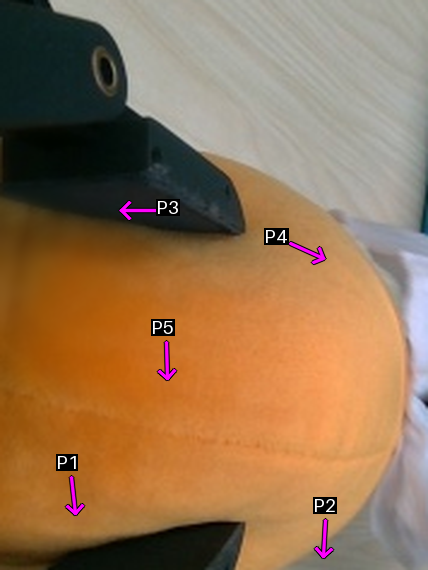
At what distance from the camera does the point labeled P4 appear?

10 cm

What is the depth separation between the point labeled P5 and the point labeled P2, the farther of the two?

17 cm

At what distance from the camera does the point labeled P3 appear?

8 cm

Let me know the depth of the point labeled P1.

8 cm

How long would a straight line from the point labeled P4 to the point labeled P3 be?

4 cm

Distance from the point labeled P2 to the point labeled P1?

21 cm

